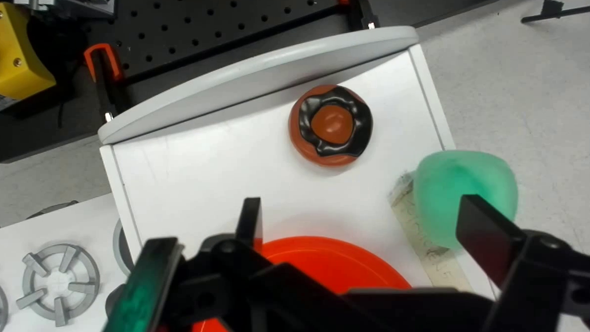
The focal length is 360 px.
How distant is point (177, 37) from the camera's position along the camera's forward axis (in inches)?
14.99

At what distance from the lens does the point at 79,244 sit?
0.654 meters

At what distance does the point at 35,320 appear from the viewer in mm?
646

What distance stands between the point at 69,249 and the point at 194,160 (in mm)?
506

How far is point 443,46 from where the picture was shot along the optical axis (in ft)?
3.717

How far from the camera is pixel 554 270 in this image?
3.87 inches

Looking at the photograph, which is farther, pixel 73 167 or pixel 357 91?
pixel 73 167

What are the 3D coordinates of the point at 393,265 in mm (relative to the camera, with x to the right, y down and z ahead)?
(74, 74, 270)

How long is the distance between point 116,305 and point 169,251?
2.2 centimetres

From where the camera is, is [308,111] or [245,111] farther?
[245,111]

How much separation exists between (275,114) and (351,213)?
95mm

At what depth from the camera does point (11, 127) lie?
1.278ft

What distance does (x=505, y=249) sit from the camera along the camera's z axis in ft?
0.416

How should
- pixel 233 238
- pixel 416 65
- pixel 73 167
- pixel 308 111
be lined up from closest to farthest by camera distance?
pixel 233 238, pixel 308 111, pixel 416 65, pixel 73 167

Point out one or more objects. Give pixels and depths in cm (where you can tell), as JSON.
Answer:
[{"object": "orange-red plate", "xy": [326, 264], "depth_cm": 26.4}, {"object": "green ball", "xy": [445, 185]}]

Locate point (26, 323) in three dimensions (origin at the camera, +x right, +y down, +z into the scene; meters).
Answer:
(-0.480, 0.283, 0.646)

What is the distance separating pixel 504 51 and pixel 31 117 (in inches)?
48.36

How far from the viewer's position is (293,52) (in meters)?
0.227
